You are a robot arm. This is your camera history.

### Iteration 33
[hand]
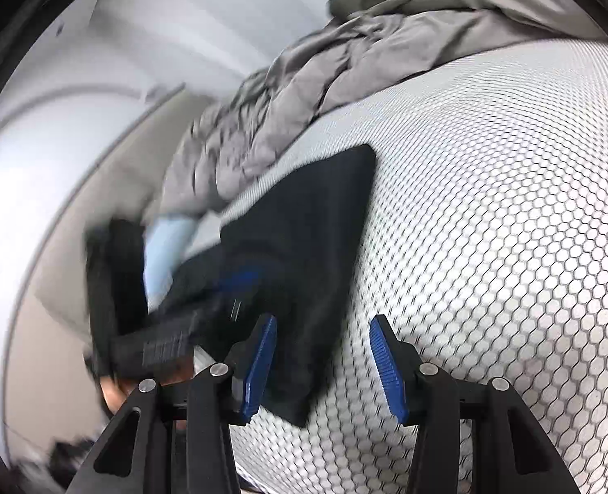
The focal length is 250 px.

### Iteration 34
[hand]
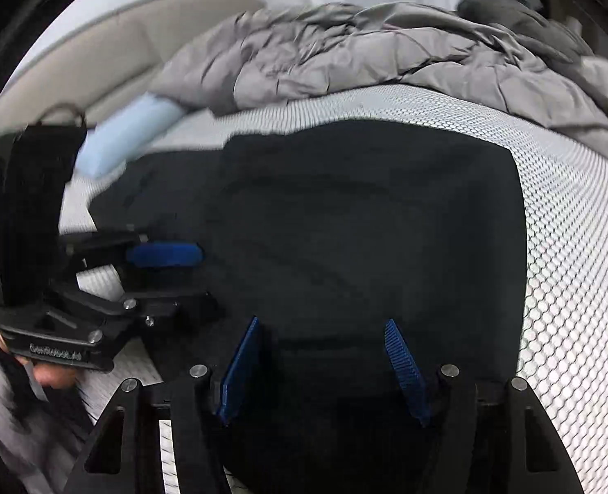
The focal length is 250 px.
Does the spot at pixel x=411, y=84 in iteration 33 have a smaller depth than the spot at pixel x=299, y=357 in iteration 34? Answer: no
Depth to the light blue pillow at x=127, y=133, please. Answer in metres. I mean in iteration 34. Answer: about 0.574 metres
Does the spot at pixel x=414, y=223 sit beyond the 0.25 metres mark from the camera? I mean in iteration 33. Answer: no
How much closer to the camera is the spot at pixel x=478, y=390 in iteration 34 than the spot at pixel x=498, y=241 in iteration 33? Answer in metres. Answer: 0.062 metres
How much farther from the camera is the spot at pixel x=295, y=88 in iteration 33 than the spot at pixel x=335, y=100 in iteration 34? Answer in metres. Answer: 0.186 metres
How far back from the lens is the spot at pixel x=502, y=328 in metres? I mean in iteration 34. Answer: about 0.098 metres
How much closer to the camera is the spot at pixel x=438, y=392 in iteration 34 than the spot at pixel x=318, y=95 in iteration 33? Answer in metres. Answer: 0.498 metres
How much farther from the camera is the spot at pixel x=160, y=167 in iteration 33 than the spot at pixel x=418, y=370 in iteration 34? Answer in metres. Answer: 1.315 metres
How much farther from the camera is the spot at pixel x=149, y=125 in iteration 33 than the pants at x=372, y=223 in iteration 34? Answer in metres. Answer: 1.251 metres
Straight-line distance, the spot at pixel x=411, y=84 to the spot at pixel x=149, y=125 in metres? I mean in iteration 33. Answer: about 1.793 metres
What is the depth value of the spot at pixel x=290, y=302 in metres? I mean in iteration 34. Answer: about 0.146 metres
